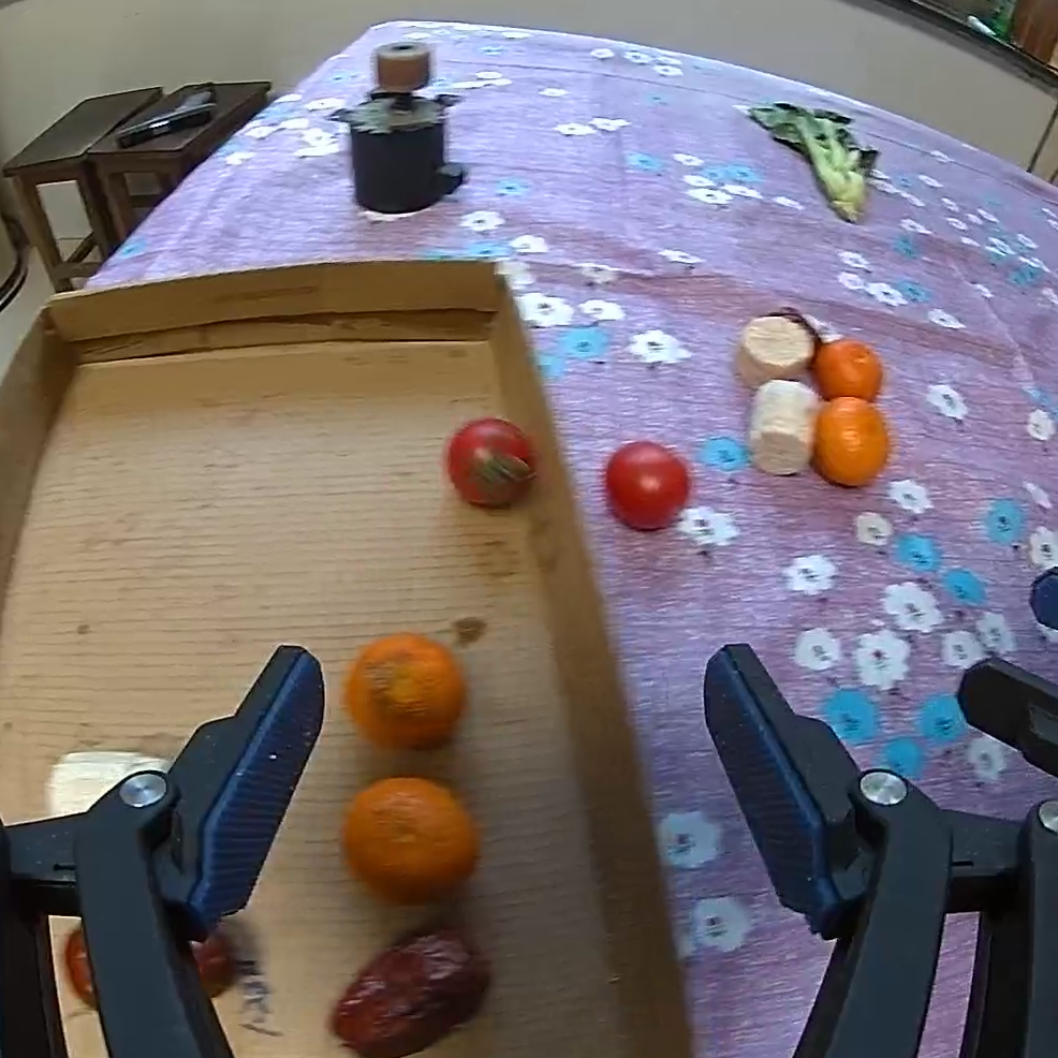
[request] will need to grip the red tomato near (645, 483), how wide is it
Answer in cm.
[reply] 3.1 centimetres
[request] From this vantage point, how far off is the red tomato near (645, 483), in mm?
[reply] 222 millimetres
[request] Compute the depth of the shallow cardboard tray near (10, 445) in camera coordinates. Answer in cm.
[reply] 19.8 centimetres
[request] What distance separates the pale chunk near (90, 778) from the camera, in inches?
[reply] 5.0 inches
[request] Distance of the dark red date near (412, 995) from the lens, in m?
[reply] 0.119 metres
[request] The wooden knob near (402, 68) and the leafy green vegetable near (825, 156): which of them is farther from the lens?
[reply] the leafy green vegetable
